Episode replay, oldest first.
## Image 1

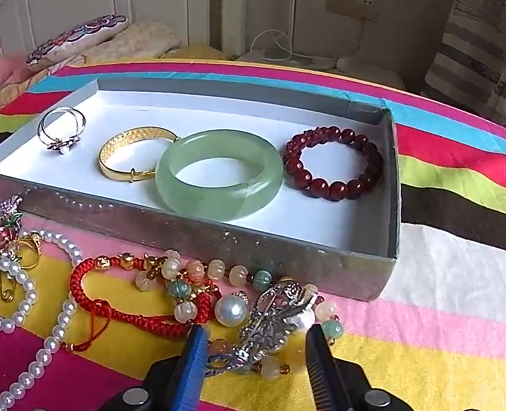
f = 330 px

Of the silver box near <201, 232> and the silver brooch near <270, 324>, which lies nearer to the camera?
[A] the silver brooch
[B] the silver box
[A]
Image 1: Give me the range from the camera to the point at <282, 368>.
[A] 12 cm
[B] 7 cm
[A]
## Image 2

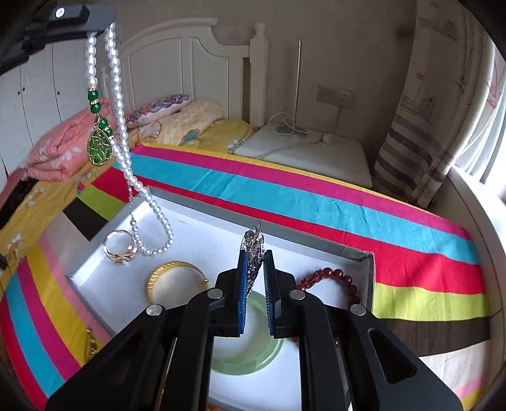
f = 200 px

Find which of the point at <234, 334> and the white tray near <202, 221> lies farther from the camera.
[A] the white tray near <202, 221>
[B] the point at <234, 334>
[A]
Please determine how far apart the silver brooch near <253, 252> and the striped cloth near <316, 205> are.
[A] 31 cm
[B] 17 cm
[B]
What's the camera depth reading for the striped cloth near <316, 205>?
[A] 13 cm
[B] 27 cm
[B]
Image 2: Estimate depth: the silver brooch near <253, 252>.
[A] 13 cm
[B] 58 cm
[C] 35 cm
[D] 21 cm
[A]
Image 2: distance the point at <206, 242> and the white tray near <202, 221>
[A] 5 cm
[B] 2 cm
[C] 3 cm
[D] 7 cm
[C]
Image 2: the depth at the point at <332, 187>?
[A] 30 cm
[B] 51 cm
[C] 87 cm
[A]
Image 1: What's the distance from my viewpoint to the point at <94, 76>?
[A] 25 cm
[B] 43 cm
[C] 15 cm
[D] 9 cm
[B]
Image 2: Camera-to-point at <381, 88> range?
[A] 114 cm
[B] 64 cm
[B]
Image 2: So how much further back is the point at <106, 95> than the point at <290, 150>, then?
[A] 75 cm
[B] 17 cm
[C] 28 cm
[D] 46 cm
[D]
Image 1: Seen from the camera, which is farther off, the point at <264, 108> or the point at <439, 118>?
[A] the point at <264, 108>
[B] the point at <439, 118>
[B]
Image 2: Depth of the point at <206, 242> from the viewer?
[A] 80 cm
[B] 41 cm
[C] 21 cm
[C]
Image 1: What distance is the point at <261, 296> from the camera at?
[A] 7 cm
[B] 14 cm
[B]
